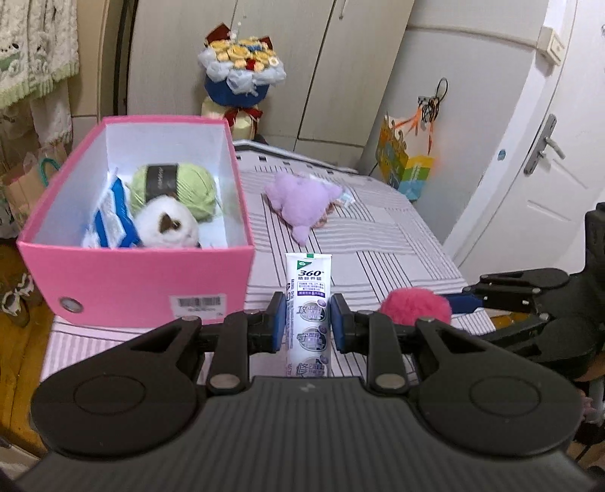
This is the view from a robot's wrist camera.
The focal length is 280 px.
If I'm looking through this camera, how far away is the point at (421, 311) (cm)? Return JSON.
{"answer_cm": 18}
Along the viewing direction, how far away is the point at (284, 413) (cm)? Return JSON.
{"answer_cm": 5}
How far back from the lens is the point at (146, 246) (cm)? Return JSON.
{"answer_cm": 25}
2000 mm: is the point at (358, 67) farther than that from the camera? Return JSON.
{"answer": false}
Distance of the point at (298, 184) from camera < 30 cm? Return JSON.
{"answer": false}
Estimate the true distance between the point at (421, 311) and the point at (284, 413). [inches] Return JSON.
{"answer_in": 6}
